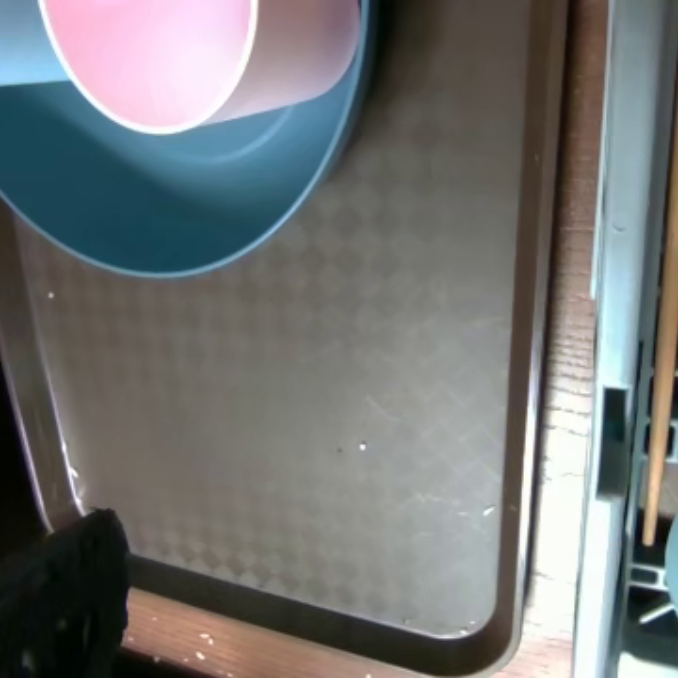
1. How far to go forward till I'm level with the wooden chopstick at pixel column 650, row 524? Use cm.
12.4 cm
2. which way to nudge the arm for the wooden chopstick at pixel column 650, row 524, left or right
right
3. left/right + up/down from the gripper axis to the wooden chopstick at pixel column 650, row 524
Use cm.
9.5 cm right, 10.3 cm down
